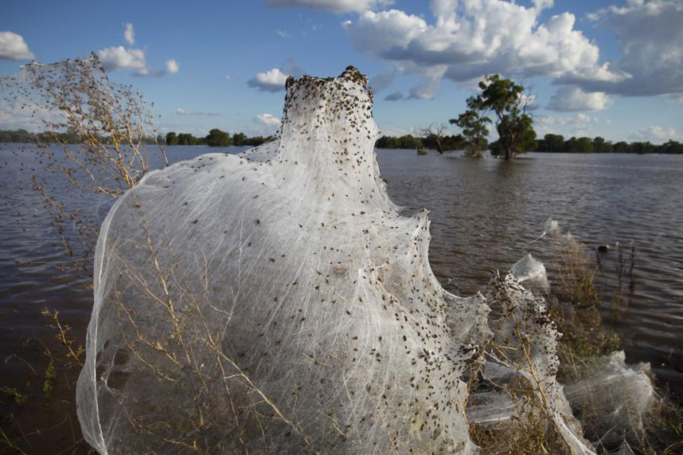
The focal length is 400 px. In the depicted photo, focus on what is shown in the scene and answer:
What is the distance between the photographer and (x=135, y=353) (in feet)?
9.36

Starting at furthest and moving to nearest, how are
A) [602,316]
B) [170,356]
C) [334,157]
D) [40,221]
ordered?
[40,221] > [602,316] > [334,157] > [170,356]

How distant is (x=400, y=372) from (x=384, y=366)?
0.14 metres

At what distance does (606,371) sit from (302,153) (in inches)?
168

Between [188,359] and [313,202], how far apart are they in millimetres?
1557

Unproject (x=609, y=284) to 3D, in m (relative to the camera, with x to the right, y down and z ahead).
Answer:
(5.15, 1.10, 7.78)

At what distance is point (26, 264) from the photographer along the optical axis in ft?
26.0

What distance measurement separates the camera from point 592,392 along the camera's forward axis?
14.4 feet

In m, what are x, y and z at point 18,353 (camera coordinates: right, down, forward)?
(-4.14, 1.61, 5.18)

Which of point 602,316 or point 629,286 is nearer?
point 602,316

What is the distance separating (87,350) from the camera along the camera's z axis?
253 centimetres

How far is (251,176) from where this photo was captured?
3416 millimetres

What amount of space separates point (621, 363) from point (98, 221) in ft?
32.2

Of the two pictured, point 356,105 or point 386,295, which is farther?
point 356,105

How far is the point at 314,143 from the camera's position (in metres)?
3.82

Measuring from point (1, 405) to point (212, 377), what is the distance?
3064 mm

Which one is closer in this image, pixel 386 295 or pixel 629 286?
pixel 386 295

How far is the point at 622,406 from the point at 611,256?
6710 mm

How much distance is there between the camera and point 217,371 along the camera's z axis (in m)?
2.89

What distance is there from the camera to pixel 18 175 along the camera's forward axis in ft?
60.6

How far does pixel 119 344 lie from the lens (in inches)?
115

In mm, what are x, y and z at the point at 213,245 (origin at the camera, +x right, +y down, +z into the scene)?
(-948, 130, 3002)

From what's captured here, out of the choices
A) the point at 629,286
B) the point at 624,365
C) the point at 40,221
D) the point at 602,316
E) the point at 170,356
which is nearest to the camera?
the point at 170,356
